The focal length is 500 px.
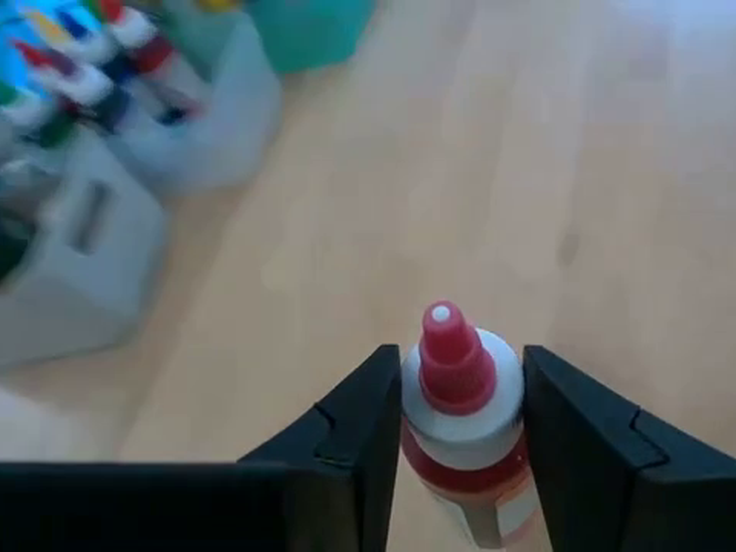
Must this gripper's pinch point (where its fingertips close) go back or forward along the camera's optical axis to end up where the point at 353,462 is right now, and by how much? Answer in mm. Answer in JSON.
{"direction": "back", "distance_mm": 48}

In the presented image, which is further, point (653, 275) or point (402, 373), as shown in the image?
point (653, 275)

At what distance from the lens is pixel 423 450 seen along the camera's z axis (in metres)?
0.102

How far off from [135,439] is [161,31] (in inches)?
12.38

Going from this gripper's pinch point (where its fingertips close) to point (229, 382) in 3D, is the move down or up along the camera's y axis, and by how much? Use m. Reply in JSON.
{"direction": "down", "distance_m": 0.043}

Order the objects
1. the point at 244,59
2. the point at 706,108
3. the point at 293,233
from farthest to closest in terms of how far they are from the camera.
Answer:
1. the point at 244,59
2. the point at 293,233
3. the point at 706,108

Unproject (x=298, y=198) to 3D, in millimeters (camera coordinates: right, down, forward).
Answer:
(-49, -55, 359)

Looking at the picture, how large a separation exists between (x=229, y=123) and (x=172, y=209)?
90 mm

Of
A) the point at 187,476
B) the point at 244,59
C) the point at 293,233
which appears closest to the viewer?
the point at 187,476

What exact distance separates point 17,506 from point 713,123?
32.1cm

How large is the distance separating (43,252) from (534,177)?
0.290 metres

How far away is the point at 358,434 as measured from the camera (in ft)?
0.218

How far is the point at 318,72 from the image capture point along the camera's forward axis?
432 millimetres

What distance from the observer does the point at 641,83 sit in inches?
11.30

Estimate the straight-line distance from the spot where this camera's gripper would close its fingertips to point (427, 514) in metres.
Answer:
0.139

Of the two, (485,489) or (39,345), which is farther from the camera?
(39,345)

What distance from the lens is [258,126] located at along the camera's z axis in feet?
1.337

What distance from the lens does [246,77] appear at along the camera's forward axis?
0.392 m

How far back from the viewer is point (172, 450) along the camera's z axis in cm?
29.1

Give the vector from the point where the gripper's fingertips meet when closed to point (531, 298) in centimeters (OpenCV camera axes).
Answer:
(6.4, -0.9, 14.0)

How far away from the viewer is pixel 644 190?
0.251m

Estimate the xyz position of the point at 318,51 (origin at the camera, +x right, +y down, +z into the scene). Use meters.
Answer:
(-0.041, -0.190, 0.426)

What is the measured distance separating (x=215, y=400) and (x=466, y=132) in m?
0.230

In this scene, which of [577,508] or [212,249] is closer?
[577,508]

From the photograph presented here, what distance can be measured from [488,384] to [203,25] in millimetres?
423

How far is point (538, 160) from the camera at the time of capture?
0.289 m

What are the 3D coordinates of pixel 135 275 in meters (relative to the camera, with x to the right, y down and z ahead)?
(-0.164, 0.000, 0.368)
